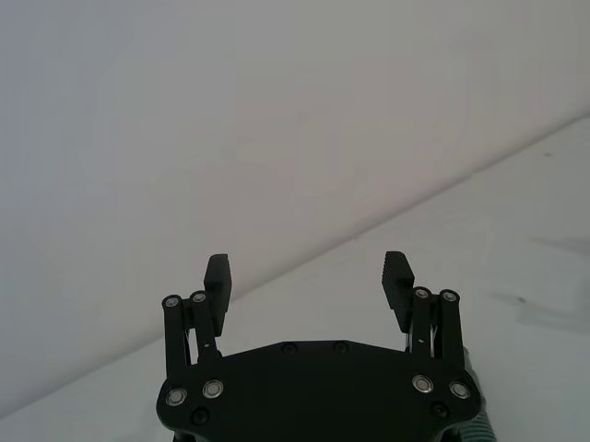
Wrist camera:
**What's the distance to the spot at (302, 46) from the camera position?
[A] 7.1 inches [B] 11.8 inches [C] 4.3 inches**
B

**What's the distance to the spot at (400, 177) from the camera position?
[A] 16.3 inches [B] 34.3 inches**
A

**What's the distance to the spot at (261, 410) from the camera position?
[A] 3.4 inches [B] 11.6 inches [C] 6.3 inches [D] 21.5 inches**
A

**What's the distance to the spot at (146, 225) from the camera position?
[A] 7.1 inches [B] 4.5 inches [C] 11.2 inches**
C

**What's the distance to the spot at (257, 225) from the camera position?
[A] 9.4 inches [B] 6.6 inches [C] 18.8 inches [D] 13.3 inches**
D

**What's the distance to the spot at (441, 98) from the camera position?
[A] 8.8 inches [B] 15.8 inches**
B

